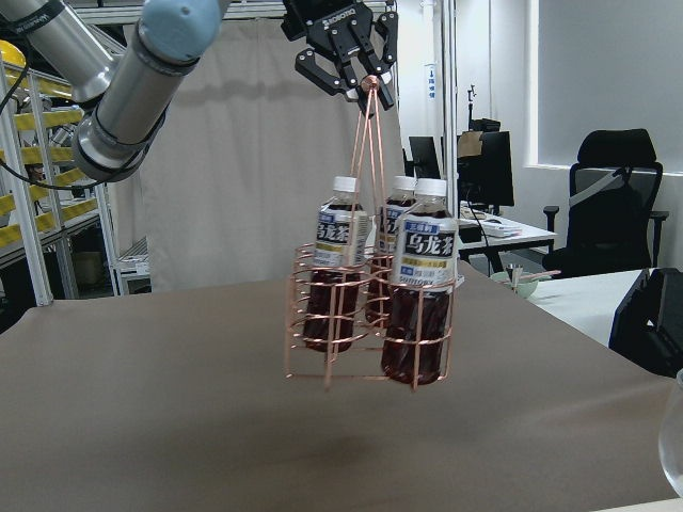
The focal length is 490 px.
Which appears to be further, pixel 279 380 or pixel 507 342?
pixel 507 342

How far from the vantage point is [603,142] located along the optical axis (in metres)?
2.996

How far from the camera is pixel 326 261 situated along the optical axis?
1.814ft

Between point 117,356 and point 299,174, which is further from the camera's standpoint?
point 299,174

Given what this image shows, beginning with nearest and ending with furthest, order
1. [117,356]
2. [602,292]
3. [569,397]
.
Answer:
[569,397]
[117,356]
[602,292]

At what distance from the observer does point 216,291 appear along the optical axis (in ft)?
4.461

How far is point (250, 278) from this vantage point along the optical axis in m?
2.038

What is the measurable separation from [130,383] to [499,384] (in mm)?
613

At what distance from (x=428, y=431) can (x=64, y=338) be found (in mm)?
850

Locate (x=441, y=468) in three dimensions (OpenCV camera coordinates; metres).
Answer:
(0.115, 0.252, 0.579)

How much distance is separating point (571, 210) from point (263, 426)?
294.7 centimetres

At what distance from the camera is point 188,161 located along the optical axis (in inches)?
76.00

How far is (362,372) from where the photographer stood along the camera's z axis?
829mm

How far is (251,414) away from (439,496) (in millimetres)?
307

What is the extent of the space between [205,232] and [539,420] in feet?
5.197

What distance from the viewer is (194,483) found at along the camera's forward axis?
0.582 m

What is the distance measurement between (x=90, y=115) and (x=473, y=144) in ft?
6.065

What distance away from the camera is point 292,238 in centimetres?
202.8

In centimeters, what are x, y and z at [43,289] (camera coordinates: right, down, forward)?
(-81.0, 9.5, 133.3)

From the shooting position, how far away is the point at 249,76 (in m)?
1.891

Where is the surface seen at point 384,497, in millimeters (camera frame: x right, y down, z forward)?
(46, 266, 538)

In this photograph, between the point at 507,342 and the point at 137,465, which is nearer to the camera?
the point at 137,465

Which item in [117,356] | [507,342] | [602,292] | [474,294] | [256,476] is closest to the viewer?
[256,476]
